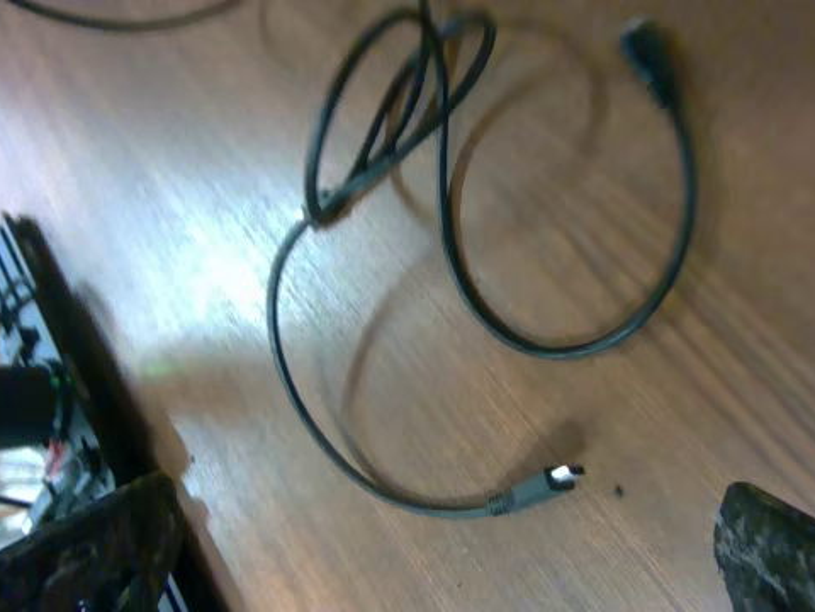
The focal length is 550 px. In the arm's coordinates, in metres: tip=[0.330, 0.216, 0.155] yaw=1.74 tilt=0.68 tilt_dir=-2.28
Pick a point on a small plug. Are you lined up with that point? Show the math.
Small plug: pixel (644, 43)
Going straight down, the gripper lands at: (629, 410)
Offset right in the picture: about 0.011 m
Offset up in the picture: about 0.165 m
Picture right, in the arm's axes = (cos(yaw), sin(yaw)) = (cos(1.74), sin(1.74)) = (-0.168, 0.986)
Picture up, in the arm's axes = (-sin(yaw), cos(yaw)) = (-0.986, -0.168)
Move = offset right * picture right + offset up * picture up = 0.011 * (-0.168, 0.986) + 0.165 * (-0.986, -0.168) = (-0.165, -0.017) m
New position = tip + move = (0.330, 0.216) + (-0.165, -0.017) = (0.165, 0.199) m
Length of the move = sqrt((-0.165)^2 + (-0.017)^2) = 0.166 m
Lined up (within 0.02 m)? 0.166 >= 0.02, so no
